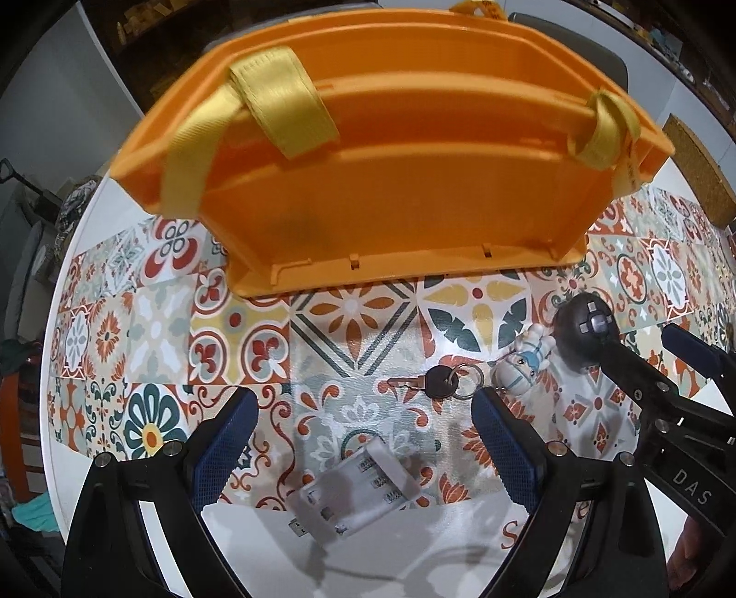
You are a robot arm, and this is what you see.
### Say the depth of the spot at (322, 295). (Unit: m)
0.202 m or so.

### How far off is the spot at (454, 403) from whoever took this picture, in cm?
About 17.0 cm from the camera.

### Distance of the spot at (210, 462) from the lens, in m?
Estimated at 0.069 m.

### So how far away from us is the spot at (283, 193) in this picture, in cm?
That's 11.3 cm.

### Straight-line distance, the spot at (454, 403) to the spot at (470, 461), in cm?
Roughly 4.2 cm.

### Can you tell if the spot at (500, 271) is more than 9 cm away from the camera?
yes

